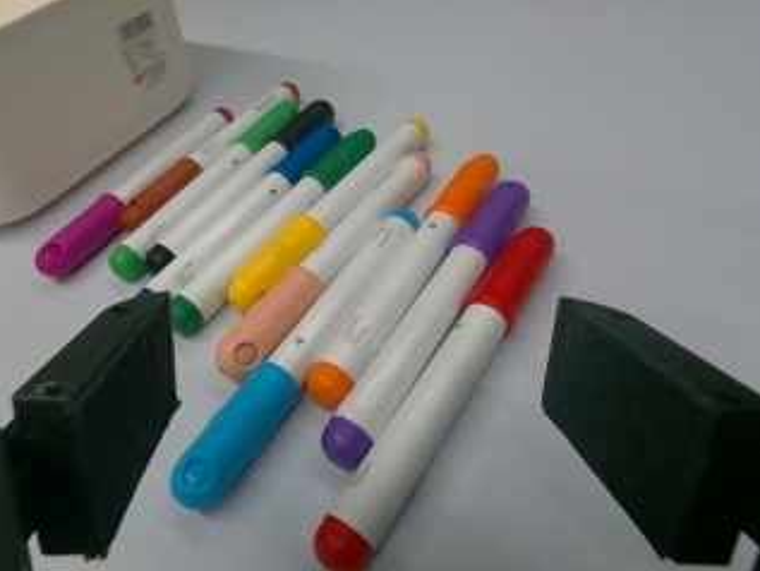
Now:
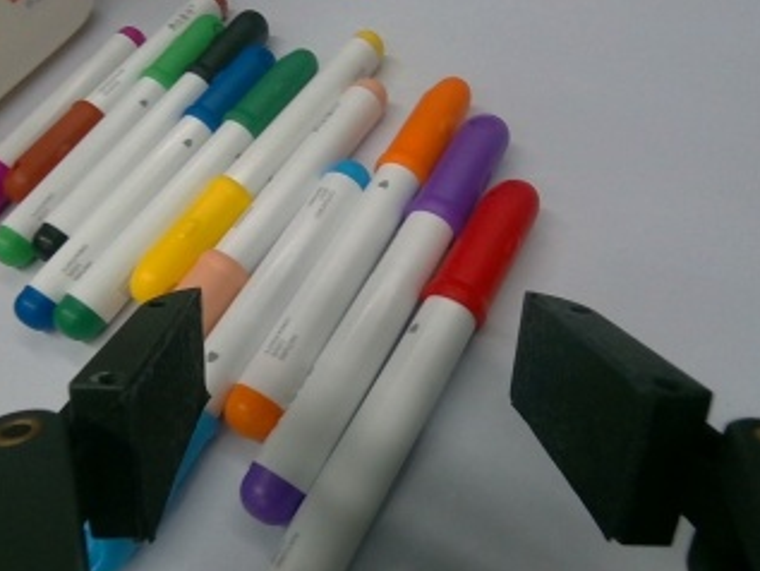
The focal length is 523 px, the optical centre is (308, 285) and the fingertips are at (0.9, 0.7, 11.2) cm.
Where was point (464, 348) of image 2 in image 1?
[497, 346]
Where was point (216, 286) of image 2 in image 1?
[300, 292]
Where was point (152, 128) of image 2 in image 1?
[243, 180]
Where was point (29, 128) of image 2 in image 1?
[142, 176]
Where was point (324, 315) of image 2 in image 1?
[388, 315]
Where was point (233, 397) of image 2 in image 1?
[315, 371]
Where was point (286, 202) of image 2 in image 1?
[354, 236]
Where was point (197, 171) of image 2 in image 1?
[282, 212]
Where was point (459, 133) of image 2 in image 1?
[490, 193]
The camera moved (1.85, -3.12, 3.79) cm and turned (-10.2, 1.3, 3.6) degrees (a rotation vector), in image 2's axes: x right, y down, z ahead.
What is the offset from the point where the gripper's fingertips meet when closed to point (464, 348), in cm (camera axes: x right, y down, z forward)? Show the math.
Same point in image 1: (497, 346)
Lens distortion: small
With the camera's turn undone = (497, 346) rotated by (10.2, -1.3, -3.6) degrees = (484, 241)
Parallax in y = 241 − 348 = -107 px
Pixels from centre = 241 − 285 = -44 px
Depth = (focal length × move down − pixels from centre × move ahead) / parallax = (523 × (-3.12) − (-44) × 3.79) / (-107) = (-1631.76 − (-166.76)) / (-107) = -1465 / (-107) = 13.7 cm
Right of the camera = (x − centre x) × depth / focal length = (464 − 308) × 13.7 / 523 = 4.1 cm
Down from the camera = (y − centre y) × depth / focal length = (348 − 285) × 13.7 / 523 = 1.7 cm
Offset = (right, down, depth) − fingertips = (4.1, 1.7, 13.7) − (0.9, 0.7, 11.2) = (3.2, 1.0, 2.5) cm
Between the fingers? no
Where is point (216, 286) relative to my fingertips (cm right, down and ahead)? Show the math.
Same point in image 1: (300, 292)
Lens distortion: small
With the camera's turn undone = (300, 292) rotated by (10.2, -1.3, -3.6) degrees = (285, 199)
Parallax in y = 199 − 286 = -87 px
Pixels from centre = 199 − 285 = -86 px
Depth = (focal length × move down − pixels from centre × move ahead) / parallax = (523 × (-3.12) − (-86) × 3.79) / (-87) = (-1631.76 − (-325.94)) / (-87) = -1305.82 / (-87) = 15.0 cm
Right of the camera = (x − centre x) × depth / focal length = (216 − 308) × 15.0 / 523 = -2.6 cm
Down from the camera = (y − centre y) × depth / focal length = (286 − 285) × 15.0 / 523 = 0.0 cm
Offset = (right, down, depth) − fingertips = (-2.6, 0.0, 15.0) − (0.9, 0.7, 11.2) = (-3.5, -0.7, 3.8) cm
Between the fingers? no
